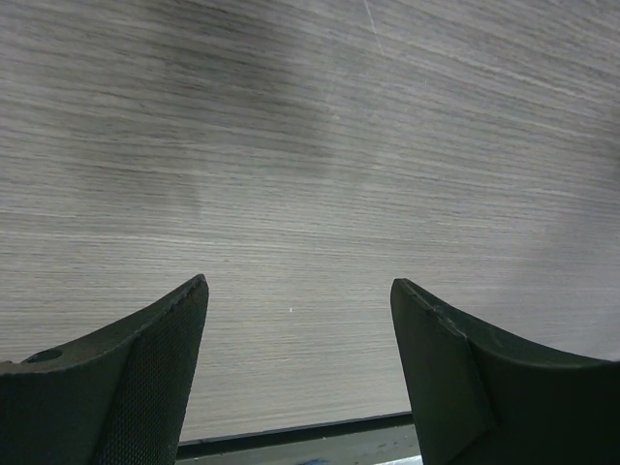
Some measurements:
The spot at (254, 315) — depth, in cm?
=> Its depth is about 22.4 cm.
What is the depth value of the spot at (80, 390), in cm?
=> It's 6.2 cm away.
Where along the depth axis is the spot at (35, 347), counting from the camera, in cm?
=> That's 19.5 cm.
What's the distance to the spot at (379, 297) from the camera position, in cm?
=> It's 24.6 cm away.
